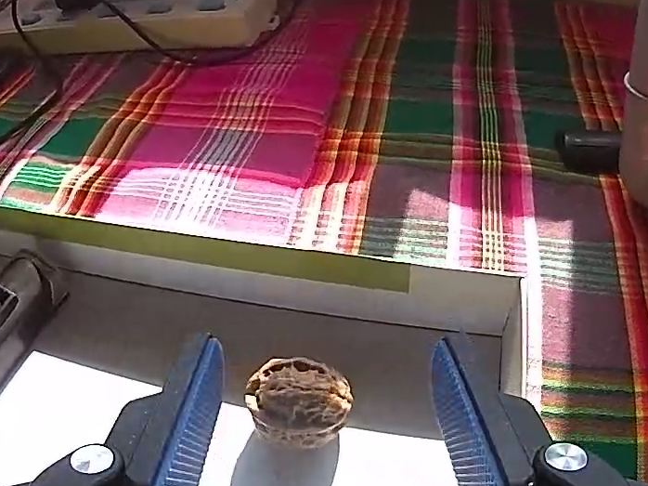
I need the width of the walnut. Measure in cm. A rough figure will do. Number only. 3
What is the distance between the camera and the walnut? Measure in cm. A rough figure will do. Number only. 16
